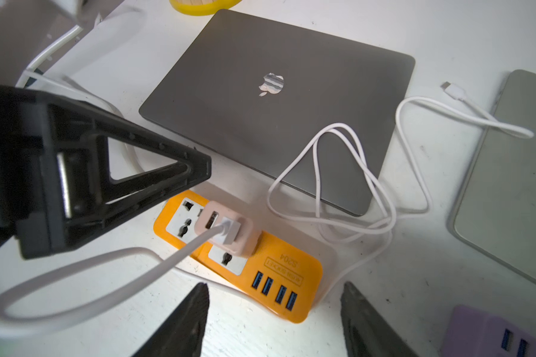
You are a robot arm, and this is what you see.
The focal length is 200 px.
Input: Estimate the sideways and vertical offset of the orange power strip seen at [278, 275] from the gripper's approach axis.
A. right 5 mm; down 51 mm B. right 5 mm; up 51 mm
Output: A
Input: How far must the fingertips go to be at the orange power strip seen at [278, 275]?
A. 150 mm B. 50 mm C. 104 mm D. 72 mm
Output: D
